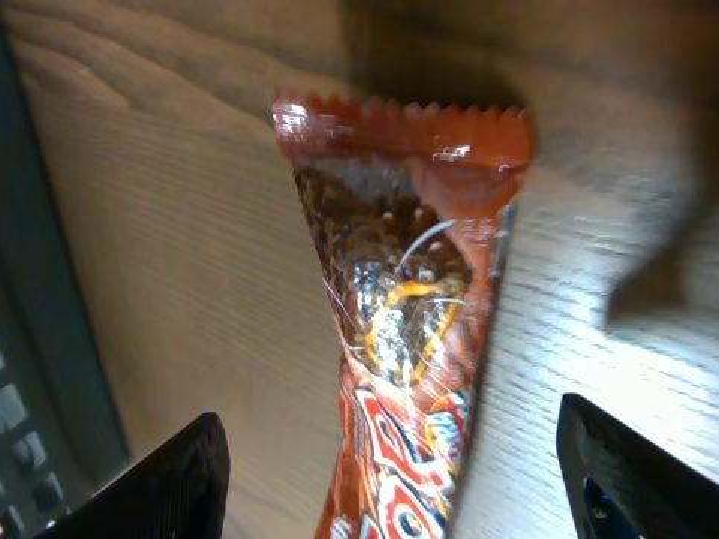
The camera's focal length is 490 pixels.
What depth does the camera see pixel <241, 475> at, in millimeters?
Roughly 248 millimeters from the viewpoint.
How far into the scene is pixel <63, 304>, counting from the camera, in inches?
Roughly 10.1 inches.
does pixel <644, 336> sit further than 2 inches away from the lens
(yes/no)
yes
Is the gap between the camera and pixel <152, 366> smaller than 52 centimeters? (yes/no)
yes
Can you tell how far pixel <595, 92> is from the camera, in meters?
It's 0.086 meters away.
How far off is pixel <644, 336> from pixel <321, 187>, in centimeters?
Close to 7.4 centimeters.
